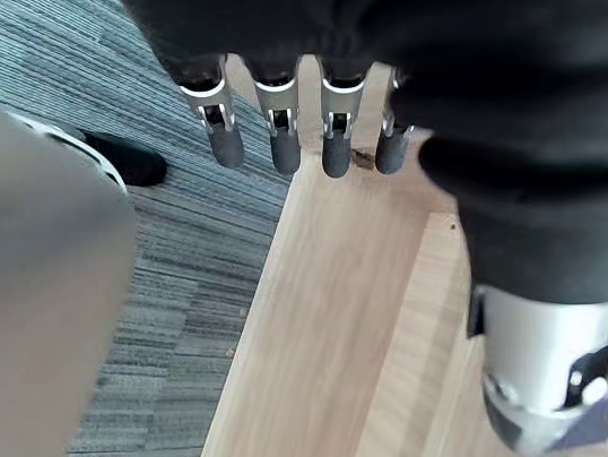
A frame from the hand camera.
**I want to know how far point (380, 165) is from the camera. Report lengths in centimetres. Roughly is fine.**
17cm

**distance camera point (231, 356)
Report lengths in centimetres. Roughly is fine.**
69cm

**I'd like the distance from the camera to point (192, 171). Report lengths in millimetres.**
610mm

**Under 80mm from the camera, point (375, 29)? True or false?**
true

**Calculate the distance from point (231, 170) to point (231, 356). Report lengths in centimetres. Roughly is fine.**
37cm

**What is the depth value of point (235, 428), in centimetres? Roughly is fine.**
65cm

